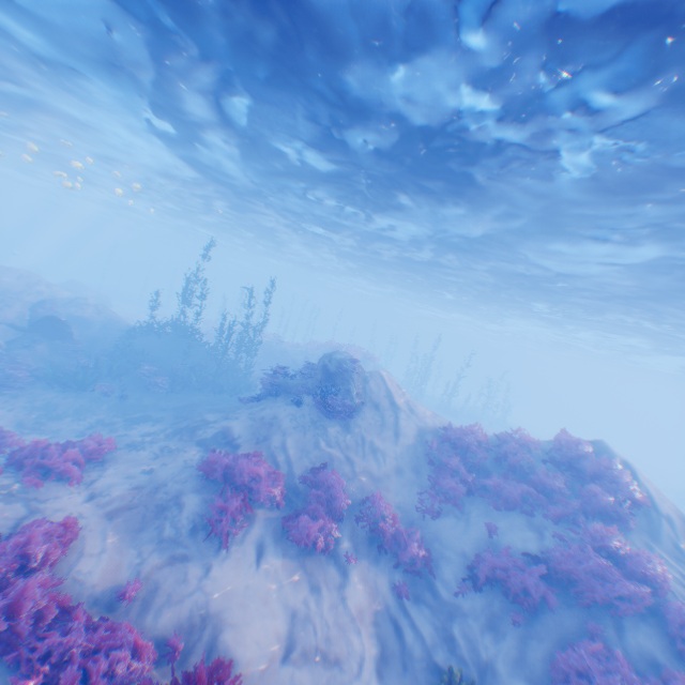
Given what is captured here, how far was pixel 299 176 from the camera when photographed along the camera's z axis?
17625 mm

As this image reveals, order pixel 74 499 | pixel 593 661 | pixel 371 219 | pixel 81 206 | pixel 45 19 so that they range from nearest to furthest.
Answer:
pixel 593 661, pixel 74 499, pixel 45 19, pixel 371 219, pixel 81 206

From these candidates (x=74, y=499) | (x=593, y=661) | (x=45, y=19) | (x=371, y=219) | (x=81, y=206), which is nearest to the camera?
(x=593, y=661)

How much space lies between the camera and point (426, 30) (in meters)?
7.48

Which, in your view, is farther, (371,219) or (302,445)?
(371,219)

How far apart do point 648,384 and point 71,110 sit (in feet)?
310

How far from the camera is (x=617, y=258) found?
15875 millimetres

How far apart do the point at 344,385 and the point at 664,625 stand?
11149 mm

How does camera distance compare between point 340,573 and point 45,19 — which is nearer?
point 340,573

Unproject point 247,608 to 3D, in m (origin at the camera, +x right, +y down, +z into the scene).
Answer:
(-2.06, 5.77, 7.43)

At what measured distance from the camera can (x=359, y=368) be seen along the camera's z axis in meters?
16.0

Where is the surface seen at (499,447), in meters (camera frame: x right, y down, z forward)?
(6.33, 4.26, 13.84)

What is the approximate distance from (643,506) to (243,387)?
20073mm

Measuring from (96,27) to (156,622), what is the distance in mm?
16371

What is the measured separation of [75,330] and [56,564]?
59.7 ft

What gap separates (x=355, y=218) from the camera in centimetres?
2166

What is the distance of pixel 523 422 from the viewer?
52.7 meters

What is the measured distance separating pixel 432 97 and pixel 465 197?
580 centimetres

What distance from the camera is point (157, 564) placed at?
7.63m

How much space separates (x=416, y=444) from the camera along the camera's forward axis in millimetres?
13469

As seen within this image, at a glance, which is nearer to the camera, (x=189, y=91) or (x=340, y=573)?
(x=340, y=573)

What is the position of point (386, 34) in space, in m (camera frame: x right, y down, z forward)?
(1.02, -7.09, 7.89)

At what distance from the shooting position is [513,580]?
905 cm
